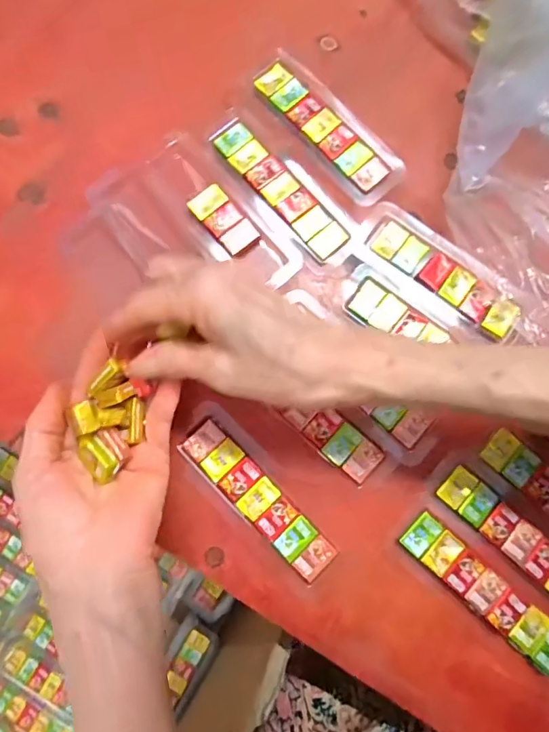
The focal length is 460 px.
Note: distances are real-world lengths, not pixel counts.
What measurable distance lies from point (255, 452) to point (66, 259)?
191 mm

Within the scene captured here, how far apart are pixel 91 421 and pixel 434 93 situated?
1.115ft

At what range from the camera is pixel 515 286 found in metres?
0.317

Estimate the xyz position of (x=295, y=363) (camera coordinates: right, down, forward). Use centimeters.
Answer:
(1.0, -0.1, 20.8)

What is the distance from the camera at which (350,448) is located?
0.296m

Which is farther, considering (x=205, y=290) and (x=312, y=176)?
(x=312, y=176)

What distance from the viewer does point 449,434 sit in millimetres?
300

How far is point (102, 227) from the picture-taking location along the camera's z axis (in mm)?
323

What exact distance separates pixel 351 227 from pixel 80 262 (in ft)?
0.632

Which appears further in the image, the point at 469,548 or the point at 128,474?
the point at 469,548

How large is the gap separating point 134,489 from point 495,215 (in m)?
0.295

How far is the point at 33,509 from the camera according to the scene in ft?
0.742

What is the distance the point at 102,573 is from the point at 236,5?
41.4 cm

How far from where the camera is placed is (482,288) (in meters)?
0.315

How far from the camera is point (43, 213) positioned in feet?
1.086

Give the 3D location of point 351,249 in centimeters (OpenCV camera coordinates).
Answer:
(5.4, -8.2, 32.0)

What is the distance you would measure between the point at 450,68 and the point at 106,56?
26.3 centimetres

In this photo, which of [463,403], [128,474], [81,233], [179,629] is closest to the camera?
[463,403]

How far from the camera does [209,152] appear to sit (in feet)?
1.092

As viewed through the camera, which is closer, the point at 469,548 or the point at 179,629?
the point at 469,548

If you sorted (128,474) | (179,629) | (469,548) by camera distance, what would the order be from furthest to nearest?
(179,629) > (469,548) > (128,474)

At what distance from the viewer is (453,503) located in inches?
11.52

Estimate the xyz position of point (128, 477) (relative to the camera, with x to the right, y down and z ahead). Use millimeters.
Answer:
(-82, 62, 256)
